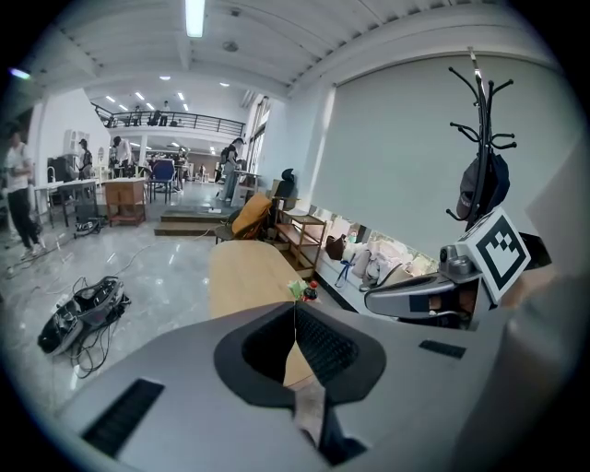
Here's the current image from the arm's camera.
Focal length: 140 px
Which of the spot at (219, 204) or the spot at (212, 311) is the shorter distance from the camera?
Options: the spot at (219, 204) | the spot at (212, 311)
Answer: the spot at (212, 311)
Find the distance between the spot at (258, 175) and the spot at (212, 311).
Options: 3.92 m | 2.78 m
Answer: 2.78 m
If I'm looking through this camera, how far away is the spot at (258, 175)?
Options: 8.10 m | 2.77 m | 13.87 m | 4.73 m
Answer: 2.77 m
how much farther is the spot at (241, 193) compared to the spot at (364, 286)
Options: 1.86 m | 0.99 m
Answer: 1.86 m
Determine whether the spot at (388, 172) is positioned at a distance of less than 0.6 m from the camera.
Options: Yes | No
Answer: No
